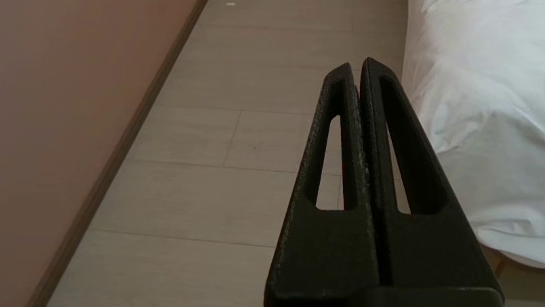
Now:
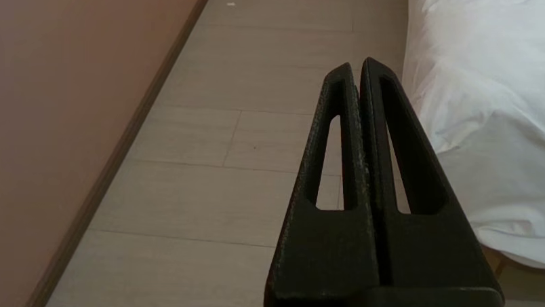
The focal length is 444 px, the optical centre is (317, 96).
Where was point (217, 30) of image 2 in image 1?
[217, 30]
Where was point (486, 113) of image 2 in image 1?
[485, 113]
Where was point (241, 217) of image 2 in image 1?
[241, 216]
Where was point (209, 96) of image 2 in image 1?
[209, 96]
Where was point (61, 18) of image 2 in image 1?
[61, 19]
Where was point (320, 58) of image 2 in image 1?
[320, 58]
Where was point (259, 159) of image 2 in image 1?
[259, 159]
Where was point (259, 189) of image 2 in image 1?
[260, 189]
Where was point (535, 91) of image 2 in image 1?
[534, 91]
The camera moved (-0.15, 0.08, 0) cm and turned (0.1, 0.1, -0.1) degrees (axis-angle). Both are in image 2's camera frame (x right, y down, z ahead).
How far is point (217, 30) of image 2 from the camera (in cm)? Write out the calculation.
Same point in image 1: (217, 30)
Lens distortion: small
Without the rotation = (217, 30) rotated by (-0.1, -0.1, 0.1) degrees = (216, 31)
Disparity in x = 216 − 217 = -1 px, too small to triangulate
Estimated depth ≈ 156.3 cm
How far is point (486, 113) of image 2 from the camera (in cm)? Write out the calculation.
Same point in image 1: (485, 113)
Lens distortion: small
Without the rotation = (485, 113) rotated by (-0.1, -0.1, 0.1) degrees = (484, 114)
Disparity in x = 484 − 486 = -2 px, too small to triangulate
Estimated depth ≈ 49.7 cm
